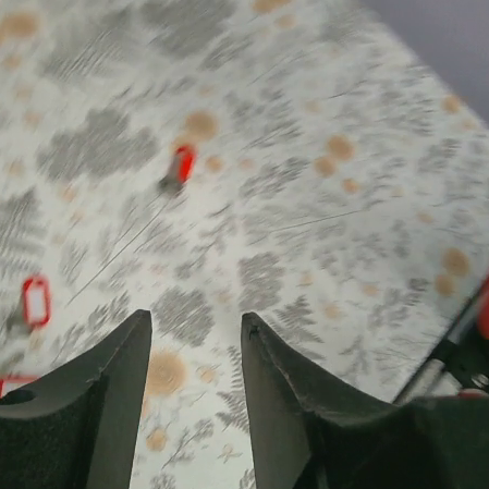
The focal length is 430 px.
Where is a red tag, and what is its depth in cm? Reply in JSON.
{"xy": [35, 289], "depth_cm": 38.7}
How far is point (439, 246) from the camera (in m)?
0.524
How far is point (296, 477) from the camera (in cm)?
6.5
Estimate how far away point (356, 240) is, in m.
0.497
